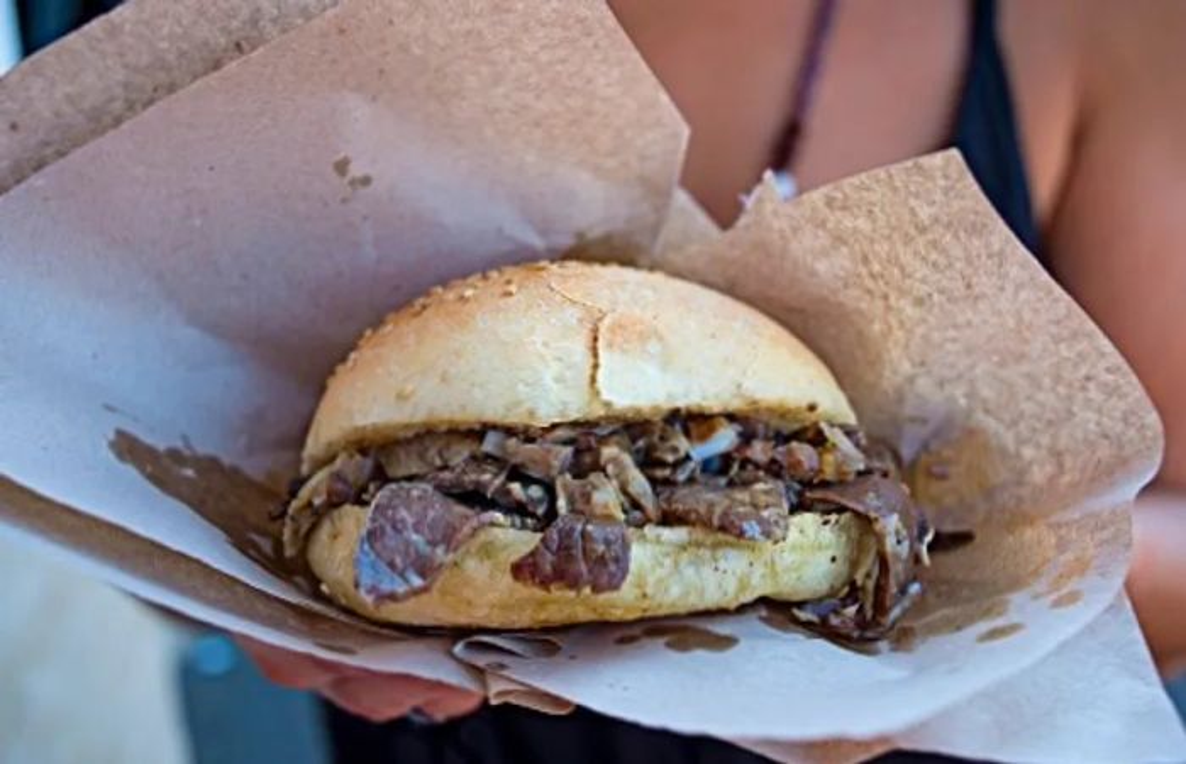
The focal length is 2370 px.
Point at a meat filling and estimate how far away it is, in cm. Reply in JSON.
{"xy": [615, 500], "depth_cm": 49.5}
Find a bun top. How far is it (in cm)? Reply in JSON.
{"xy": [568, 359], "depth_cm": 50.9}
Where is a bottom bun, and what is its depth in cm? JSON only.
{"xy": [642, 592], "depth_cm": 49.6}
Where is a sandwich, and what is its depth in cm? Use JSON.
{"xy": [598, 466], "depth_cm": 50.3}
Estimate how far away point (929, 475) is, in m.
0.575
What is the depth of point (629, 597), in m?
0.495
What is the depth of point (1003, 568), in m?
0.544
